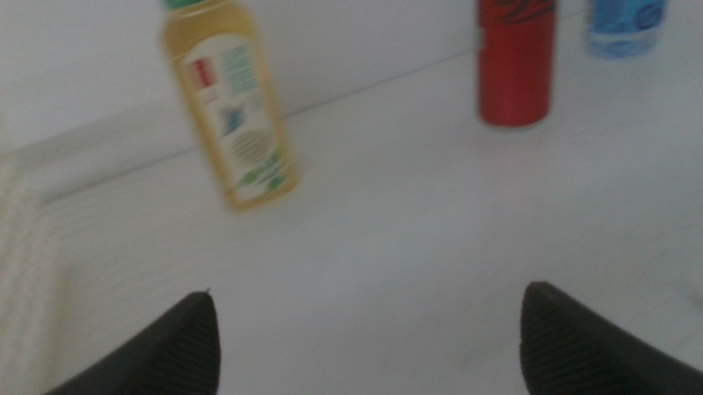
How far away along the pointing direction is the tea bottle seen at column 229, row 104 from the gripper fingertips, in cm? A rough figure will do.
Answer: Approx. 24cm
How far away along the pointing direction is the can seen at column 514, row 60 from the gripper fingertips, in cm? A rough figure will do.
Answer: Approx. 26cm
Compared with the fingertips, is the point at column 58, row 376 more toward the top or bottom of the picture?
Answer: Bottom
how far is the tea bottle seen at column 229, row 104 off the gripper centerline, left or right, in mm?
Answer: Left by 87mm
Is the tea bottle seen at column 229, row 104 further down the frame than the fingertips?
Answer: No
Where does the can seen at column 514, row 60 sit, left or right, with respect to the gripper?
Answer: Right
